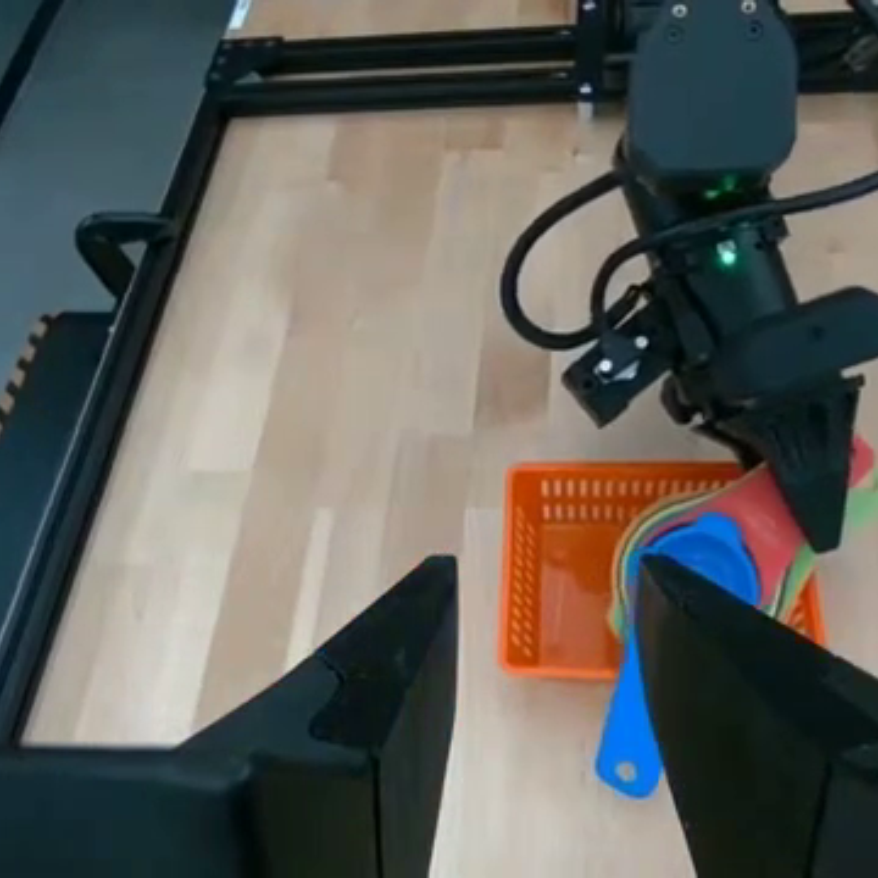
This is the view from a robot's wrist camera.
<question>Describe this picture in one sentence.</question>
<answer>Two black robot grippers are working over a pale wooden tabletop, where an orange plastic basket holds a bunch of colourful scoop-like items, including a blue one with a long handle.</answer>
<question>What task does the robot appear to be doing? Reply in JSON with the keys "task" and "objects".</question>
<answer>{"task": "handling colourful scoops at a basket, perhaps putting them in or taking them out", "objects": ["colourful scoops", "orange basket"]}</answer>
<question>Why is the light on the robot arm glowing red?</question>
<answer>The light on the arm is actually green, not red.</answer>
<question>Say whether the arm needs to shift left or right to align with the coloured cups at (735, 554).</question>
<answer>Right</answer>
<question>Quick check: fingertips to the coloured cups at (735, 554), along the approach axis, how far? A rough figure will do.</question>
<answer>201 millimeters</answer>
